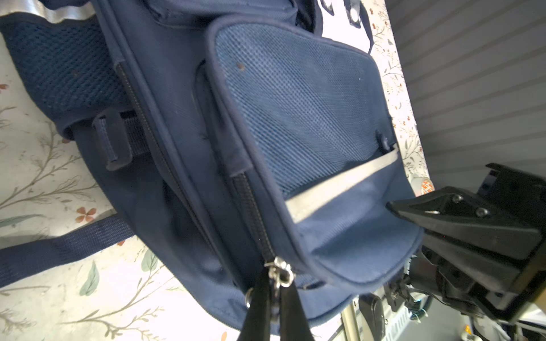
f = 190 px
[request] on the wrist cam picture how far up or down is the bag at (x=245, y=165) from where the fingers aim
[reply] Up by 0.054 m.
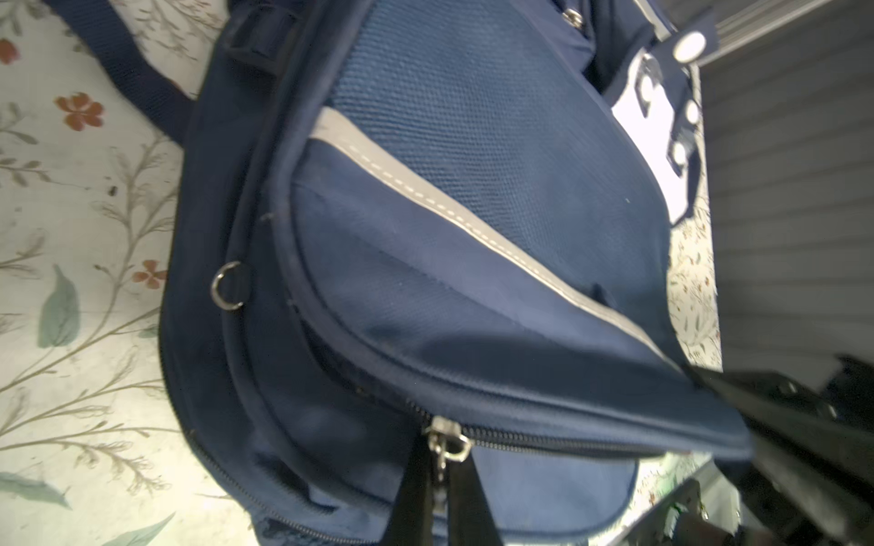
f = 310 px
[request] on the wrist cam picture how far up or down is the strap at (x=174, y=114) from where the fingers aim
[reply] Up by 0.085 m.
